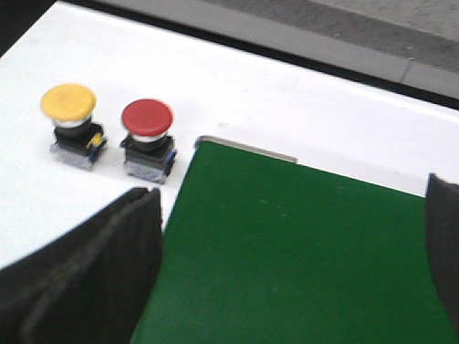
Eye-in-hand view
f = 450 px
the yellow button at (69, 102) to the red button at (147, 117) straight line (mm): 57
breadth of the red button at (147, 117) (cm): 3.6
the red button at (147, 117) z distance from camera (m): 0.344
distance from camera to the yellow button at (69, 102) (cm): 33.9
